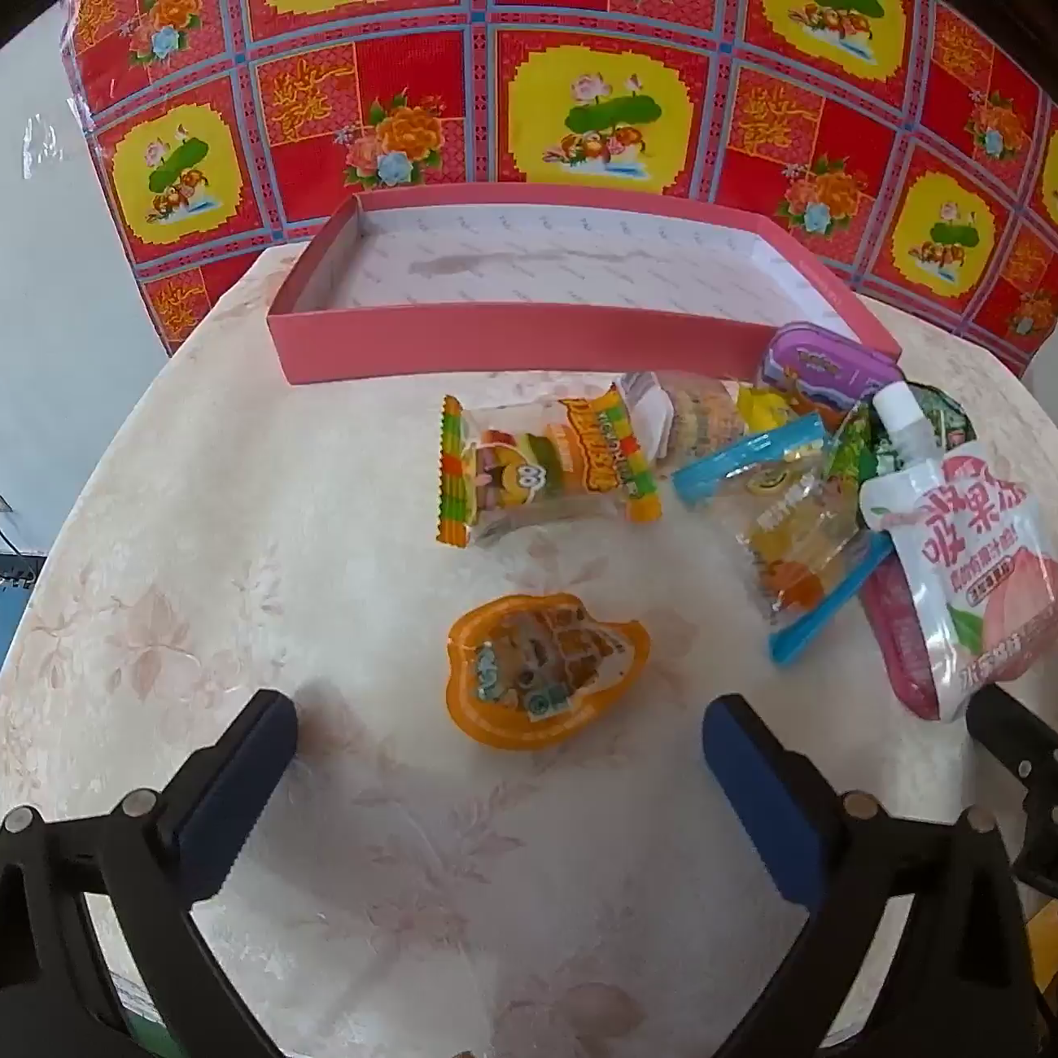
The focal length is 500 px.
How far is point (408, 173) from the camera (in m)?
0.250
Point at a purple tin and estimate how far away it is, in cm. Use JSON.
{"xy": [815, 367], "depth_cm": 14.0}
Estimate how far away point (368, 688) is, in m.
0.118
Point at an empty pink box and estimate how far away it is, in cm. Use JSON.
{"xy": [518, 338], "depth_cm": 17.2}
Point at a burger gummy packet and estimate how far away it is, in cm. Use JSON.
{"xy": [547, 469], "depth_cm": 13.0}
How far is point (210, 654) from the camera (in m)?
0.120
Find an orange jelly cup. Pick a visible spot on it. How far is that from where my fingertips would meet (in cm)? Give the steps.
Where the fingertips would meet: at (497, 684), depth: about 13.1 cm
Orange jelly cup: at (547, 670), depth: about 10.5 cm
Ahead = object depth - fingertip depth = 10.5 - 13.1 = -2.6 cm
Right of the fingertips: about 1.1 cm
Down from the fingertips: about -1.0 cm
Distance = sqrt(ahead^2 + right^2 + down^2) = sqrt((-2.6)^2 + 1.1^2 + (-1.0)^2) = 3.0 cm
